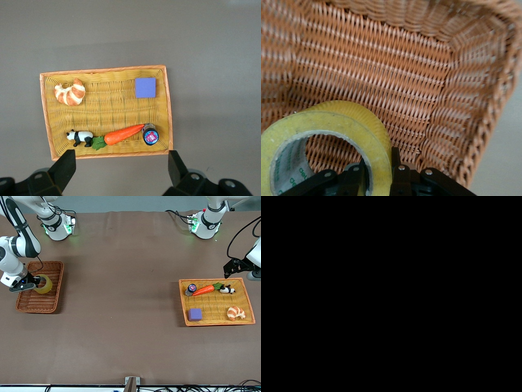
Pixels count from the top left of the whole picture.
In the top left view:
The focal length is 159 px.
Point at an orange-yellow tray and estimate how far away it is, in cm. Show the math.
Pixel: (168, 105)
Edge pixels: (44, 117), (171, 108)
Apparent span = √((171 − 44)² + (117 − 108)²) = 127 px
Real span ≈ 39.7 cm
Distance from the camera = focal length × real span ÷ apparent span = 159 × 39.7 ÷ 127 = 49.7 cm
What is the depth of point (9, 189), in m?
0.095
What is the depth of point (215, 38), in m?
0.541
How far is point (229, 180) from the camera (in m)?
0.098
